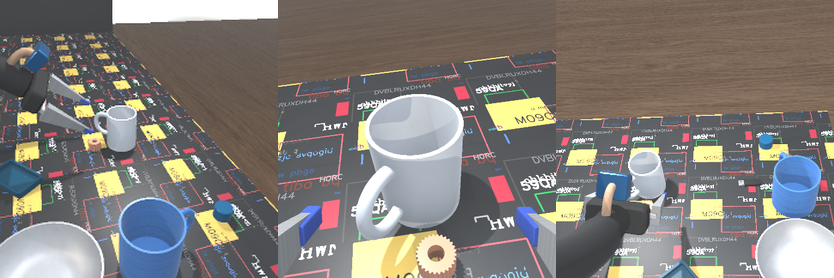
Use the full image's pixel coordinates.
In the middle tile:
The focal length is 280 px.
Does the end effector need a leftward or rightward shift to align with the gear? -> Right.
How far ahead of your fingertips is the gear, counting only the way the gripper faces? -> 4.9 cm.
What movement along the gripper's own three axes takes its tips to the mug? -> Left 0.2 cm / up 1.0 cm / forward 3.6 cm.
